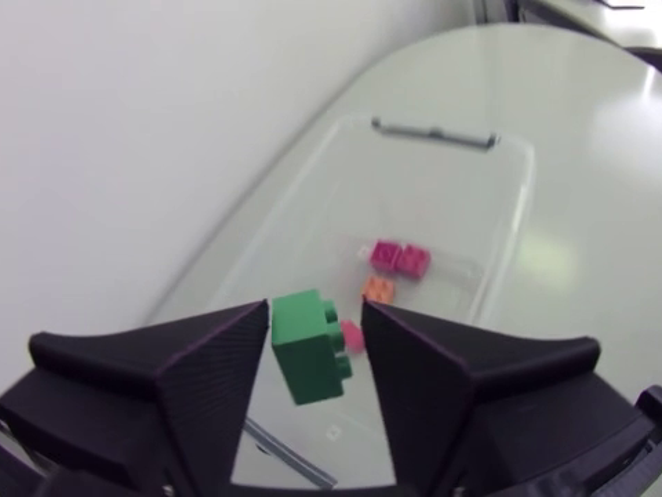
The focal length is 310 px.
dark green brick position in the image:
(308,349)
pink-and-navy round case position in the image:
not in the image
spatial distance the surface at (550,330) to the surface at (490,124):
34.5 cm
farther item, the surface at (105,228) vs the surface at (371,322):
the surface at (105,228)
